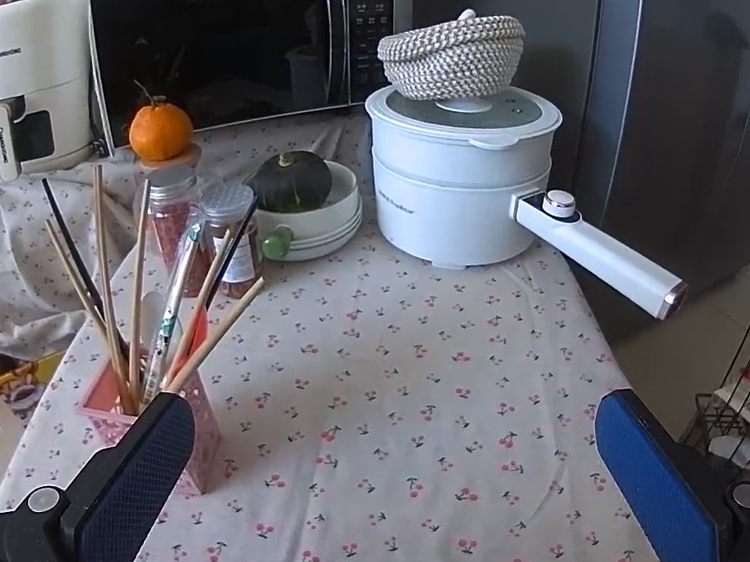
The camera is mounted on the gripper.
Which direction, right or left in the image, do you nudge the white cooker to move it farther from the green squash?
right

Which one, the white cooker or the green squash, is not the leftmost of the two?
the white cooker

